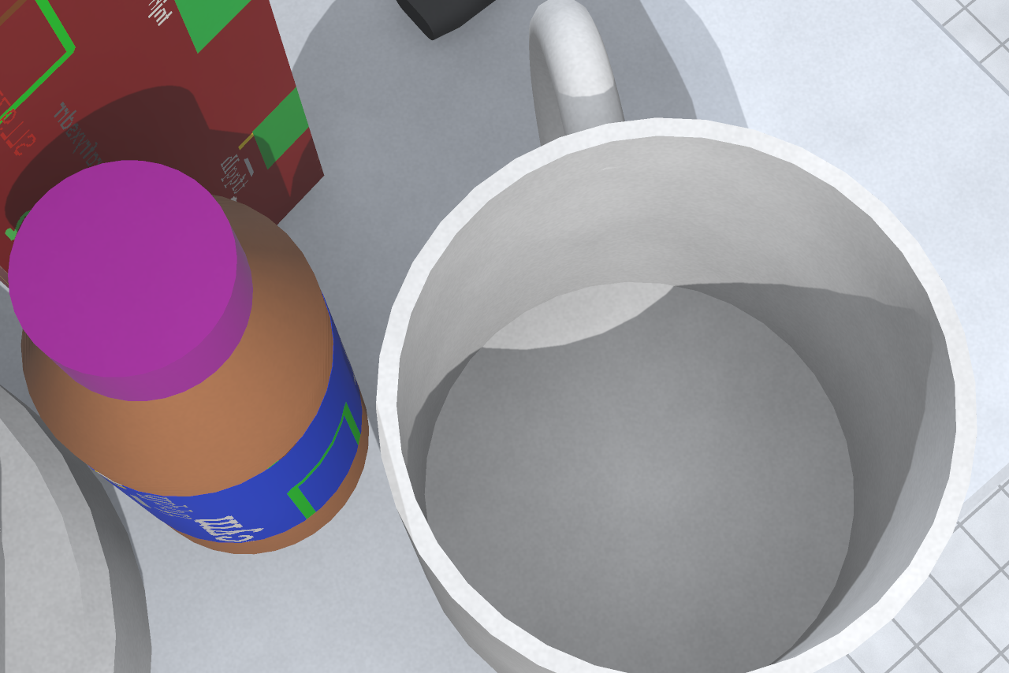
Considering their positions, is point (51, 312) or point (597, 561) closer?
point (51, 312)

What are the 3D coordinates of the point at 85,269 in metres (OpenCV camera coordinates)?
(-0.055, -0.009, 0.206)

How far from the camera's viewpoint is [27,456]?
26.9cm

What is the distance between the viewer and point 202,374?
21.3 cm

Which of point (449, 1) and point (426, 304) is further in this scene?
point (449, 1)

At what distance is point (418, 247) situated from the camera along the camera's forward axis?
316 mm

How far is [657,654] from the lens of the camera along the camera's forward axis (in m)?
0.29

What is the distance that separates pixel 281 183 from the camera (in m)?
0.30

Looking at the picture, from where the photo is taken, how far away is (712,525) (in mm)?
296

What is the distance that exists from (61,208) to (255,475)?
54mm

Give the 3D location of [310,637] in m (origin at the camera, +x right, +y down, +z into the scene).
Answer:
(-0.036, 0.056, 0.295)

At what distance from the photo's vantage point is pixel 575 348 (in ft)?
1.00

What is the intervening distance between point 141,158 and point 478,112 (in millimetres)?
94

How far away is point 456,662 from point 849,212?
0.373ft

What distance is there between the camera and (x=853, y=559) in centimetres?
28.3

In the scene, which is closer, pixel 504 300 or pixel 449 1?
pixel 504 300

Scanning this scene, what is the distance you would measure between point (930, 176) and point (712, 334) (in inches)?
2.27

